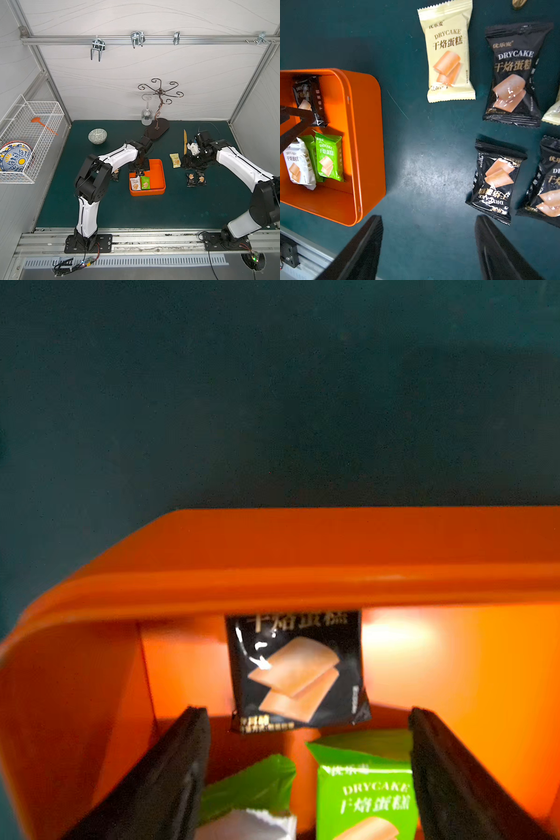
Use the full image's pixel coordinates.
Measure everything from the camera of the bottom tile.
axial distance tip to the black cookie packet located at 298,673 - 11mm.
